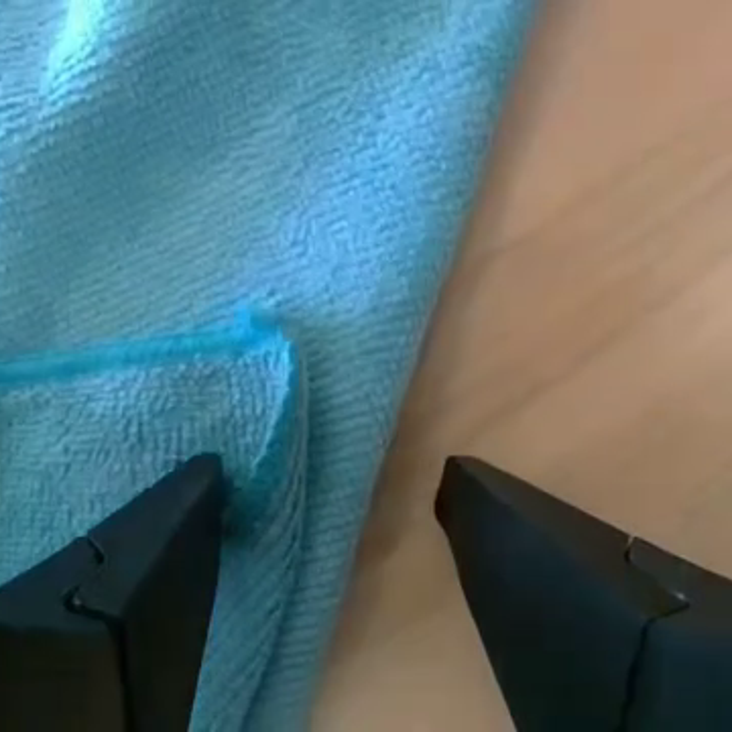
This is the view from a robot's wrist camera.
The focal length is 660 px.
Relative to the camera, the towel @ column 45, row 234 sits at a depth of 5in.
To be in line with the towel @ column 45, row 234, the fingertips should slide 2in to the left.
